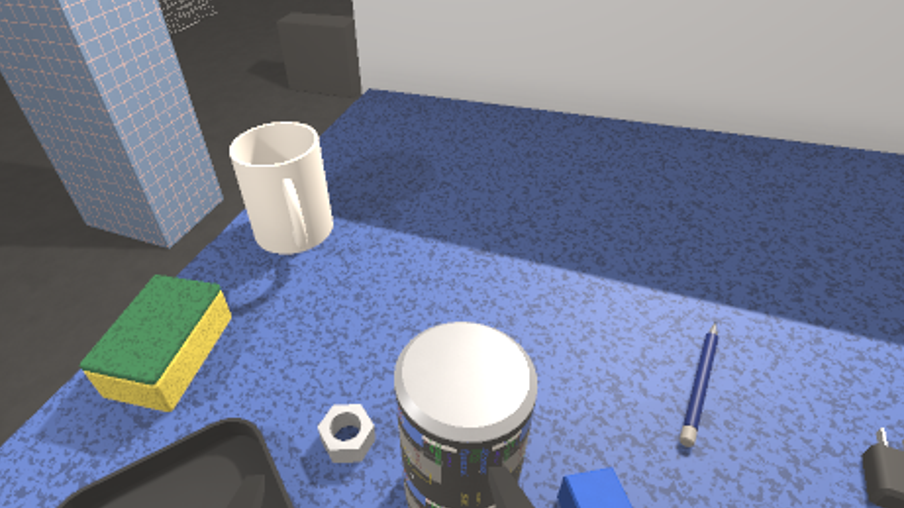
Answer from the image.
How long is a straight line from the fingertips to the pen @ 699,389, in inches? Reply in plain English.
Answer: Right now, the pen @ 699,389 is 10.8 inches from the gripper tips.
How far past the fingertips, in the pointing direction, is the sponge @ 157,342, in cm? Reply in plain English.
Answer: In the pointing direction, the distance still to close between the jaws and the sponge @ 157,342 is 19.6 centimetres.
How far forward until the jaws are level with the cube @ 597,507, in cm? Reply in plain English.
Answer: The fingertips would come level with the cube @ 597,507 after a forward move of 7.7 centimetres.
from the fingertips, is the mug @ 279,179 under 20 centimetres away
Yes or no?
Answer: No.
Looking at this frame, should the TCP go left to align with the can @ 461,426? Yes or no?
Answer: No.
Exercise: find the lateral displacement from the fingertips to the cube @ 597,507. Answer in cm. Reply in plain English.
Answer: The arm's lateral step to align the jaws with the cube @ 597,507 is 11.9 centimetres to the right.
